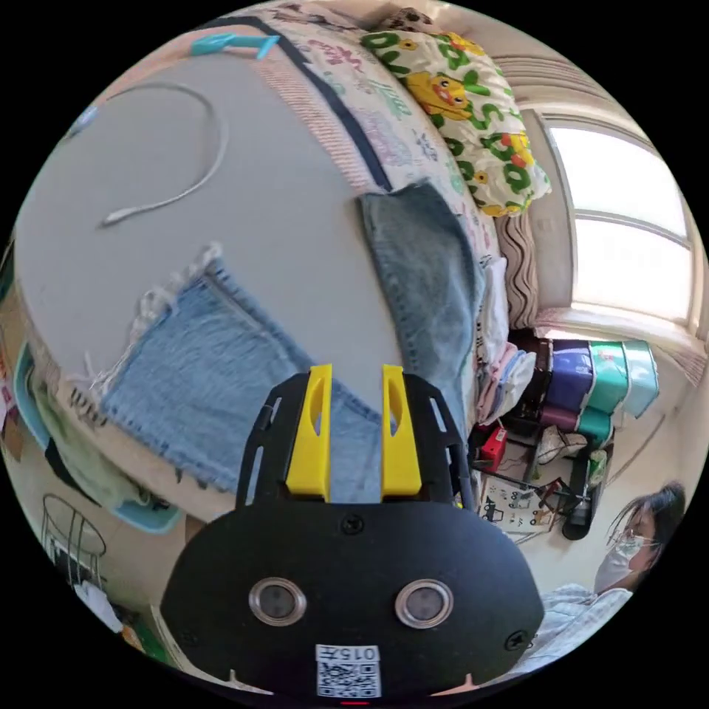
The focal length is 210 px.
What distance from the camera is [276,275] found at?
219mm

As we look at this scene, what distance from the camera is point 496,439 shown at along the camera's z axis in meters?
1.302

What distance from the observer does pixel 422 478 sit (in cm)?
6.3

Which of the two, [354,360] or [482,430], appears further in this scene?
[482,430]

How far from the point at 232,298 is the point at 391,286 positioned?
0.250 meters

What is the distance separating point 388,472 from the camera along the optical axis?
0.065m

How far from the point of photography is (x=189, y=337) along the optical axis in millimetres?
164

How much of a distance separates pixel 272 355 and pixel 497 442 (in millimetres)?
1688

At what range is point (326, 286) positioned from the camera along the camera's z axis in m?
0.267

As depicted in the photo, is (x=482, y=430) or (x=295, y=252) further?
(x=482, y=430)

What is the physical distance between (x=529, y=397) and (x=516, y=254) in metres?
1.042

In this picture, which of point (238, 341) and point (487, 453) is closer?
point (238, 341)

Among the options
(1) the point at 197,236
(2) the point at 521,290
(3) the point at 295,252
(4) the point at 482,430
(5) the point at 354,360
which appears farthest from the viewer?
(4) the point at 482,430

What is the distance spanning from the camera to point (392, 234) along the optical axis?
31.4 centimetres

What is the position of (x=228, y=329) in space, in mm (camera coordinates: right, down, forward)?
(-133, -33, 191)

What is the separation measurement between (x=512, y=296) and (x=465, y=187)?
34.77 inches

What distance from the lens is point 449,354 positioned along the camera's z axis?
42.3 cm

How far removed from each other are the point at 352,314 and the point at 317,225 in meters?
0.137

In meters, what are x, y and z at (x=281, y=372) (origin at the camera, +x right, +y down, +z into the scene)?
(-0.089, 0.014, 0.237)

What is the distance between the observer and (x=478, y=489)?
1.254 m

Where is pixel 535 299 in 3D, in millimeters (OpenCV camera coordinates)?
(1290, -441, 1125)

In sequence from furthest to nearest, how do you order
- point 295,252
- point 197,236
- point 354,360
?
point 354,360 > point 295,252 > point 197,236

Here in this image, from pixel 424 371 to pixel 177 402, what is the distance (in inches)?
16.91
